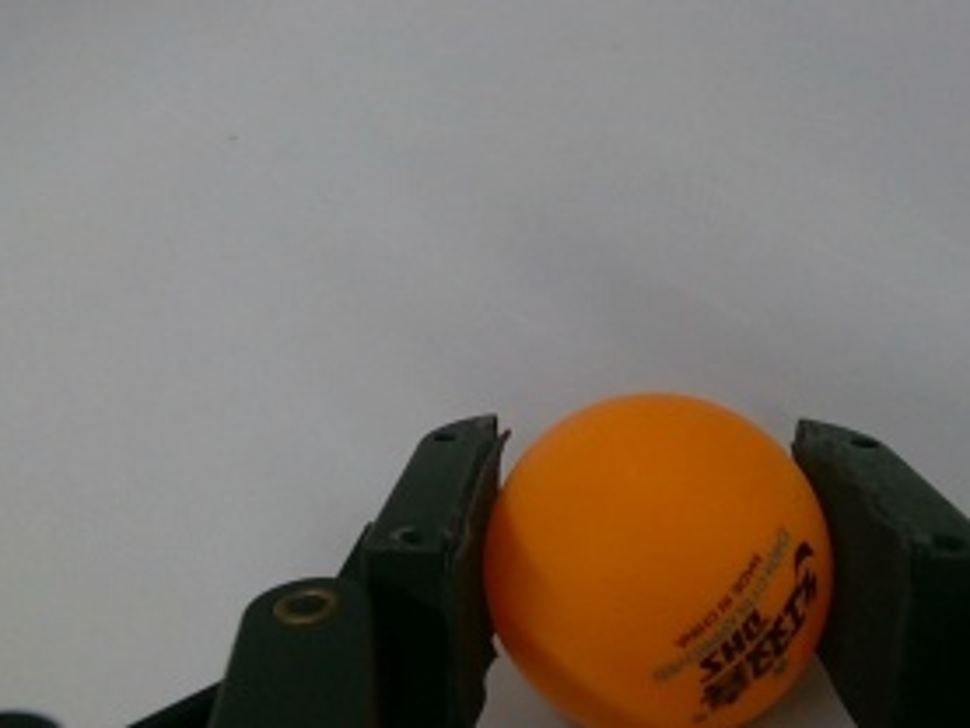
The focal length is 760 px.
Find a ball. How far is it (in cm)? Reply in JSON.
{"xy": [656, 551], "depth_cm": 6.1}
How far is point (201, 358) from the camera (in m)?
0.14
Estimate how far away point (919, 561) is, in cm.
6.4
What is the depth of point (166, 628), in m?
0.11
